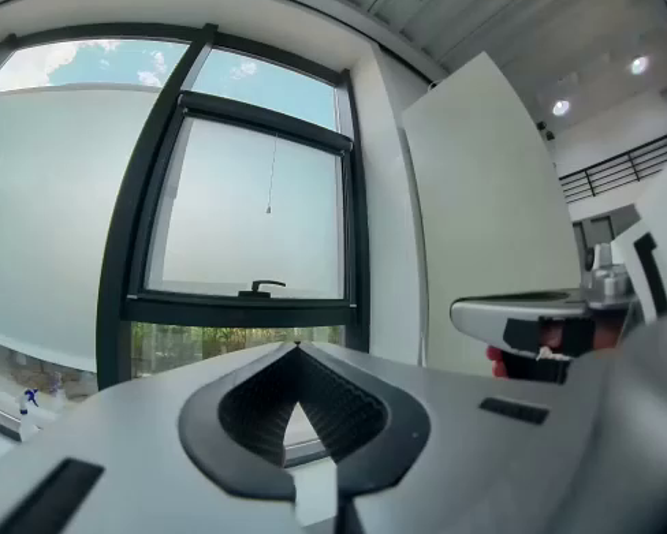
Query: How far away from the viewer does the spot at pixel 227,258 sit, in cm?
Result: Approximately 68.6 cm
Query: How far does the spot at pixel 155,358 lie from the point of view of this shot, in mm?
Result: Approximately 530 mm
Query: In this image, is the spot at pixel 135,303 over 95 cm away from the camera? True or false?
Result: False
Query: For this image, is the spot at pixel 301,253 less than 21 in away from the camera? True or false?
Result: False
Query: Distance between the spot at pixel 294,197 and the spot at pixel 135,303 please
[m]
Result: Approximately 0.736 m
